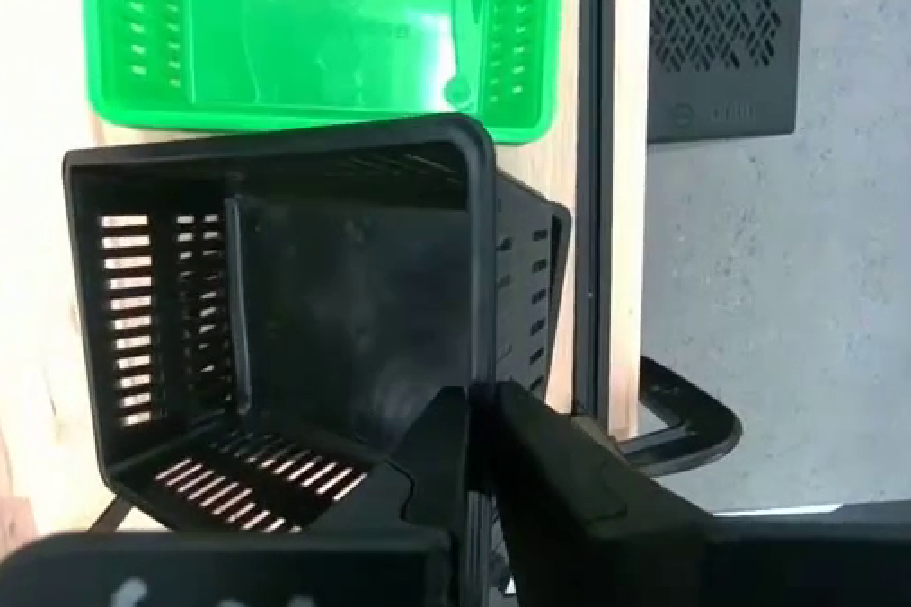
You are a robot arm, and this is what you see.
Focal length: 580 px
Input: Left or right of the gripper: the green basket @ (281, 74)?
Output: With respect to the fingers, the green basket @ (281, 74) is located on the left.
Input: Does the end effector need a leftward or rightward shift to align with the black basket @ (238, 349)?
Output: To center on the black basket @ (238, 349), the arm must translate left.
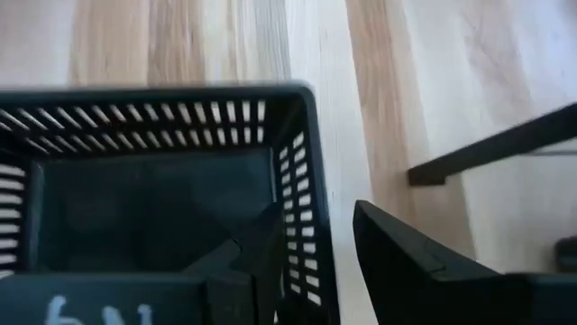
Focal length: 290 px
Input: Left or right of the gripper: the black basket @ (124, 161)?
Output: With respect to the fingers, the black basket is located on the left.
